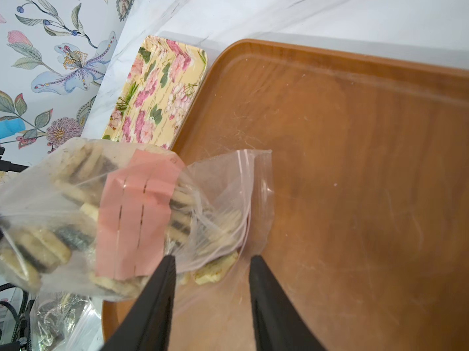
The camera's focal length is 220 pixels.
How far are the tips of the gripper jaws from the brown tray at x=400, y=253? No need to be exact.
Approximately 3 inches.
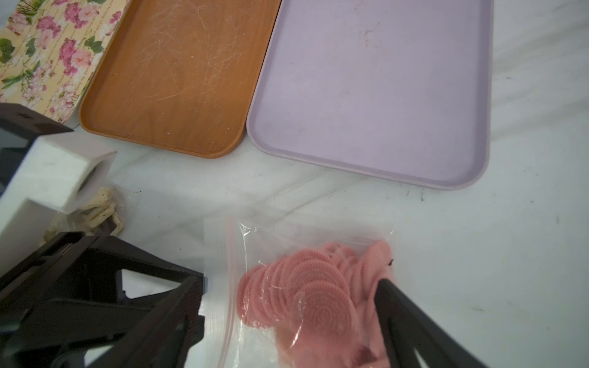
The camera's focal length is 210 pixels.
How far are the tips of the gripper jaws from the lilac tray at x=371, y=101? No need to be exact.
Approximately 7 inches.
